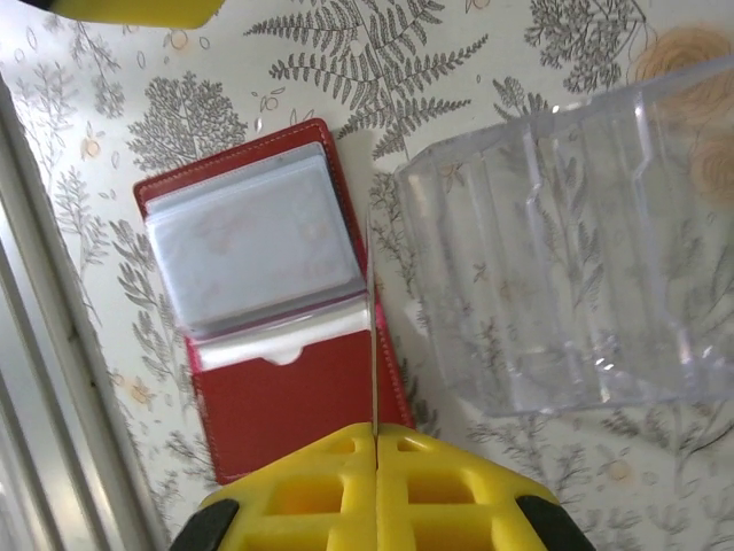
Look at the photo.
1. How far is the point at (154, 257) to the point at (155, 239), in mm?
20 mm
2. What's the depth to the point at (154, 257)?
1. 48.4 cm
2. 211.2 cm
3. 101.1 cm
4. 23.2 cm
4
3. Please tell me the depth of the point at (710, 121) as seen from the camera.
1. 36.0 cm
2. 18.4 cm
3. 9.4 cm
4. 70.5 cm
2
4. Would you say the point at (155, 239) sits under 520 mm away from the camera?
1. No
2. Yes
2
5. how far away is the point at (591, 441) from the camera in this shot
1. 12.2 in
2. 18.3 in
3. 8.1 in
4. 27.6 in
3
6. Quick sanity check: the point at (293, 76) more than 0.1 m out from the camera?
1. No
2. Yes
2
